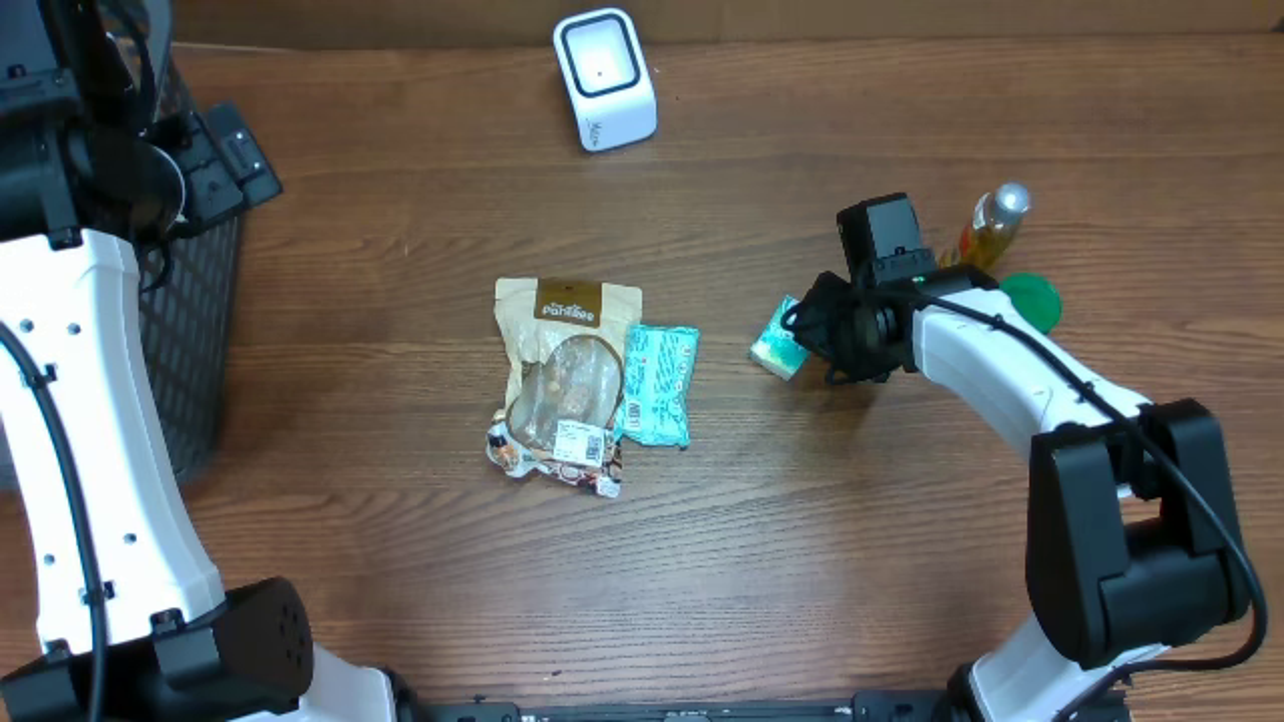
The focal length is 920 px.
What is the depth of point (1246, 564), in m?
0.465
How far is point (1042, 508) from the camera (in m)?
0.482
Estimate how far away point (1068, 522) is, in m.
0.458
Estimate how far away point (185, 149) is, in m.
0.567
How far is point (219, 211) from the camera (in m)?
0.574
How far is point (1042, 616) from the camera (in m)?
0.511
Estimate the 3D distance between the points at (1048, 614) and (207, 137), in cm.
57.0
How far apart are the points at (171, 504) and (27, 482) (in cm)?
5.7
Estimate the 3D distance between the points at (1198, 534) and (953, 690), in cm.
31.6
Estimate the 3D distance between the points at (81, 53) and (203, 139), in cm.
10.9
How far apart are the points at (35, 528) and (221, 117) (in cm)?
30.8
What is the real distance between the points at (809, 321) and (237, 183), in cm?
48.4
